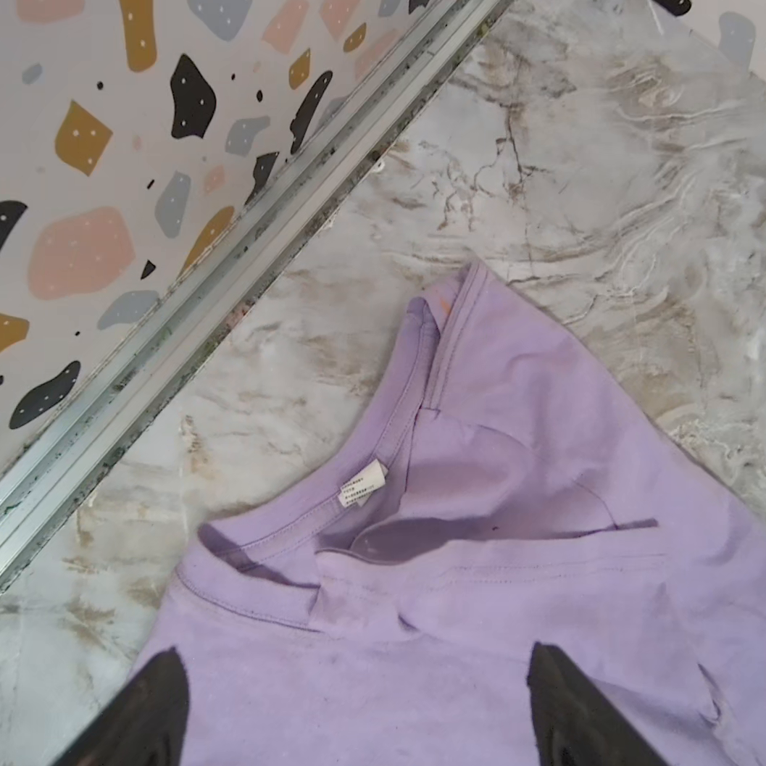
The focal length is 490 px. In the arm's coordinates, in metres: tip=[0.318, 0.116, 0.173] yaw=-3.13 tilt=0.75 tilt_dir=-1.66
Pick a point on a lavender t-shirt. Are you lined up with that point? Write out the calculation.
Lavender t-shirt: at (352, 628)
Where the gripper would land if lowered vertically: (324, 599)
Gap right in the picture ~ 0.015 m
Gap up in the picture ~ -0.013 m
Picture right, in the arm's axes = (cos(yaw), sin(yaw)) = (cos(-3.13), sin(-3.13)) = (-1.000, -0.012)
Picture up, in the arm's axes = (-sin(yaw), cos(yaw)) = (0.012, -1.000)
Move = gap right * picture right + gap up * picture up = 0.015 * (-1.000, -0.012) + (-0.013) * (0.012, -1.000) = (-0.015, 0.013) m
Goal = tip + move = (0.318, 0.116) + (-0.015, 0.013) = (0.303, 0.129) m
Distance to move = sqrt((-0.015)**2 + 0.013**2) = 0.01985 m
Lined up (within 0.02 m)? 0.01985 < 0.02, so yes
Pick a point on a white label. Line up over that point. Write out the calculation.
White label: at (367, 480)
Where the gripper would land if lowered vertically: (324, 599)
Gap right in the picture ~ 0.023 m
Gap up in the picture ~ 0.058 m
Picture right, in the arm's axes = (cos(yaw), sin(yaw)) = (cos(-3.13), sin(-3.13)) = (-1.000, -0.012)
Picture up, in the arm's axes = (-sin(yaw), cos(yaw)) = (0.012, -1.000)
Move = gap right * picture right + gap up * picture up = 0.023 * (-1.000, -0.012) + 0.058 * (0.012, -1.000) = (-0.022, -0.058) m
Goal = tip + move = (0.318, 0.116) + (-0.022, -0.058) = (0.296, 0.058) m
Distance to move = sqrt((-0.022)**2 + (-0.058)**2) = 0.062 m
Lined up before the move (within 0.02 m)? 0.062 >= 0.02, so no
